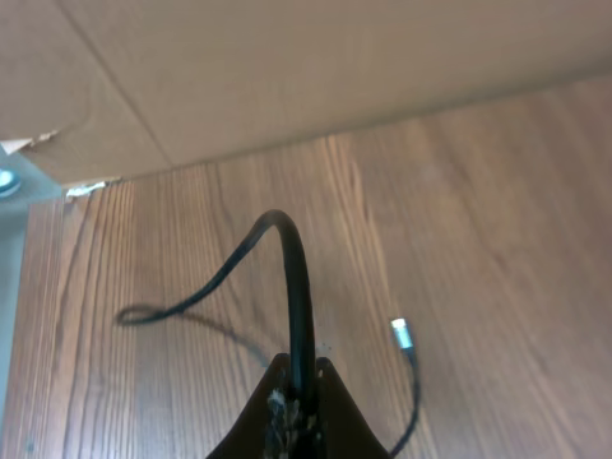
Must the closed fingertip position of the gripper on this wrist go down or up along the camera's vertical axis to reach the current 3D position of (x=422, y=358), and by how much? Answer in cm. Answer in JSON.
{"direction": "down", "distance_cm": 9.5}

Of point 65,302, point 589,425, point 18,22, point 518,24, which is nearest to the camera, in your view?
point 18,22

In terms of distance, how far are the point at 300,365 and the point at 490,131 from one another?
505 mm

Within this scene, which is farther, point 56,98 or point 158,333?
point 158,333

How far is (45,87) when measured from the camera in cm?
39.1

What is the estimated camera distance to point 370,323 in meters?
0.43

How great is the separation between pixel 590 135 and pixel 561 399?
1.024 feet

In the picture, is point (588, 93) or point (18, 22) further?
point (588, 93)

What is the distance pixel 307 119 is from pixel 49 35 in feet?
0.89

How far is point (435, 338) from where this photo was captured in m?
0.42

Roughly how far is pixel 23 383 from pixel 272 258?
30.0cm

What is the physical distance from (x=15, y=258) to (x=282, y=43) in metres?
1.38

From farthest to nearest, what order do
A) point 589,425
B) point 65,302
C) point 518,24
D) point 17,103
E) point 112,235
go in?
point 112,235
point 65,302
point 518,24
point 17,103
point 589,425

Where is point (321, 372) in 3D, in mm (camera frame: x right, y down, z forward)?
(3, 29, 83)

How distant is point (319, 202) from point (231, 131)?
13.5 centimetres

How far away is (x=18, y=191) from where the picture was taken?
4.872ft

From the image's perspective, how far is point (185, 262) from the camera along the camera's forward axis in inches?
19.01

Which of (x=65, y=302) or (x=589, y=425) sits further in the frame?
(x=65, y=302)

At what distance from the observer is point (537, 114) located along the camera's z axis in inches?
20.26

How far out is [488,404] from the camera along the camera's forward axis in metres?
0.39

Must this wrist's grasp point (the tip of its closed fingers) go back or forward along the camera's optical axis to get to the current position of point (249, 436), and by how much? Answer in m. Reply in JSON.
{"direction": "back", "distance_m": 0.036}

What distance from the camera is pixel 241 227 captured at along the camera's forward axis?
0.49 m

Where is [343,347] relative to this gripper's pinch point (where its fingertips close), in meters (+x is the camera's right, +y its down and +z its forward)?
(0.039, 0.086, 0.327)

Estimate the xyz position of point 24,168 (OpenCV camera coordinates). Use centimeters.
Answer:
(-102.5, -22.1, 150.1)

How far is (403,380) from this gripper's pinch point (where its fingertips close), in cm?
34.2

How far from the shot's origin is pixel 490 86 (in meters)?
0.51

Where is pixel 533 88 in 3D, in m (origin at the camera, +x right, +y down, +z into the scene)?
(0.293, -0.181, 0.529)
